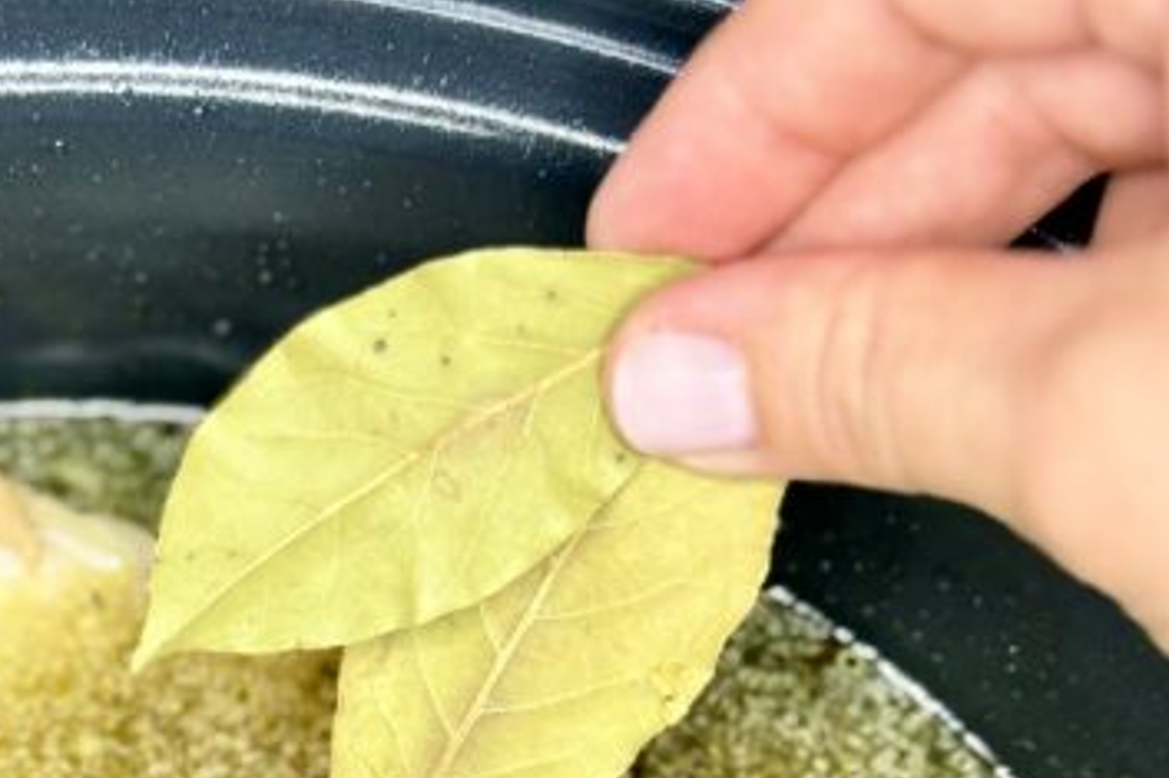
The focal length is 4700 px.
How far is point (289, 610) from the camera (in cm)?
42.2
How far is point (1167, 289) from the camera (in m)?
0.364
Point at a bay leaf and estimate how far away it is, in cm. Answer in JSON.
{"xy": [395, 455], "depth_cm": 41.8}
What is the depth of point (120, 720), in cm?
45.3
